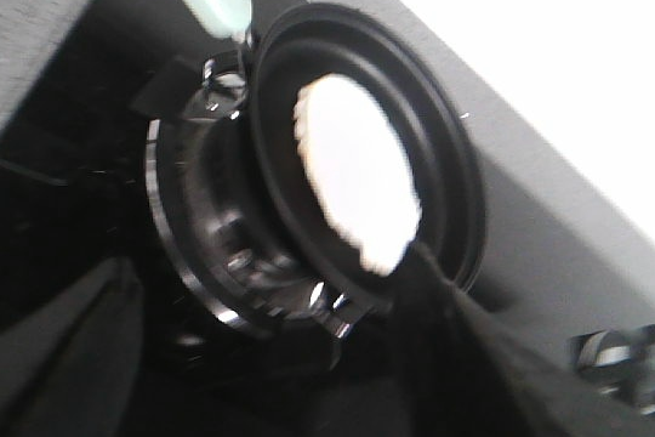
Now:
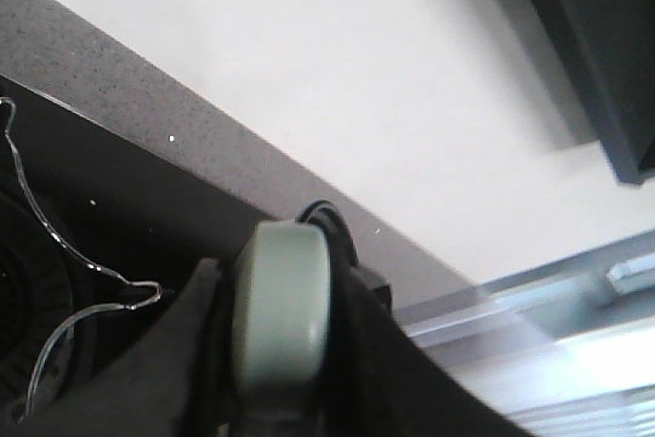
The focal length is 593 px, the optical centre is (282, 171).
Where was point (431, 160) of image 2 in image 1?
out of view
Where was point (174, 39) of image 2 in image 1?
[480, 23]
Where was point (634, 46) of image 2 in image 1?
out of view
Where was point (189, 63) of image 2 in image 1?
[490, 50]
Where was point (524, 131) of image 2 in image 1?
out of view
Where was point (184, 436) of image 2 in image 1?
on the gripper
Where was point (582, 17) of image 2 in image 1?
out of view
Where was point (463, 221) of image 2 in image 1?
out of view
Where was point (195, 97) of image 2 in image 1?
[489, 87]
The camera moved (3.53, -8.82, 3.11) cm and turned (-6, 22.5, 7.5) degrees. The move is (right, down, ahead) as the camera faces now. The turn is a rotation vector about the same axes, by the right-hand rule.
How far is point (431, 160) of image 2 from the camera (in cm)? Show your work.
In image 1: out of view, so can't triangulate
Depth ≈ 76.0 cm
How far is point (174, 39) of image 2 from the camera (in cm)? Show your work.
In image 1: (480, 23)
Lens distortion: small
Corrected for the turn = (480, 23) rotated by (6, -22.5, -7.5) degrees = (218, -47)
Parallax in y = -47 − 39 = -86 px
Pixels from centre = -47 − 171 = -218 px
Depth = (focal length × move down − pixels from centre × move ahead) ÷ parallax = (593 × (-8.82) − (-218) × 3.11) ÷ (-86) = (-5230.26 − (-677.98)) ÷ (-86) = -4552.28 ÷ (-86) = 52.9 cm
